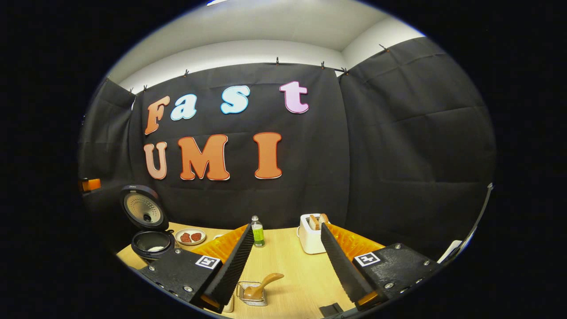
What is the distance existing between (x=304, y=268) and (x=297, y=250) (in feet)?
0.481

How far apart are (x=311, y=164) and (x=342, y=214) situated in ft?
1.577

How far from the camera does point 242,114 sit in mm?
779

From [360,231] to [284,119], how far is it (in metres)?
0.954

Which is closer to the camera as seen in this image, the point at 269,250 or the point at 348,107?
the point at 269,250

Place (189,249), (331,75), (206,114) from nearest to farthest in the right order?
(189,249) → (206,114) → (331,75)

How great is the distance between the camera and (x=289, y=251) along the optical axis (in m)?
0.533

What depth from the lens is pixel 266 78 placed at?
78.4cm

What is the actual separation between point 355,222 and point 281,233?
50.7cm

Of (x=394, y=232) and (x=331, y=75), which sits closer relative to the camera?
(x=394, y=232)

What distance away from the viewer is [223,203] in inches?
31.41

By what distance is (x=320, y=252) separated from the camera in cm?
47.9

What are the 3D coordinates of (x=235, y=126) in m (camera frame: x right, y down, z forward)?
(-0.293, -0.242, 0.779)

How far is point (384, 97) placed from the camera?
0.587m

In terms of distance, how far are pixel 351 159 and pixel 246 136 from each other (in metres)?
0.698

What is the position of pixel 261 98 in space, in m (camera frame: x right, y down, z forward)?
(-0.148, -0.454, 0.789)

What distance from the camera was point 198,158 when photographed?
76.2 cm

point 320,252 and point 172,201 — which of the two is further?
point 172,201

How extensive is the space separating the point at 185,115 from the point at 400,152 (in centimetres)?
130.7

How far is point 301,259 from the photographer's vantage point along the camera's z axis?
1.522ft

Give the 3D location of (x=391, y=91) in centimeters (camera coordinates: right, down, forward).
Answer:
(60.2, -45.6, 52.3)

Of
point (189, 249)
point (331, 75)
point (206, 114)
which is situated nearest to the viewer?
point (189, 249)

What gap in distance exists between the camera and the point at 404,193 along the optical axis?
0.504 meters
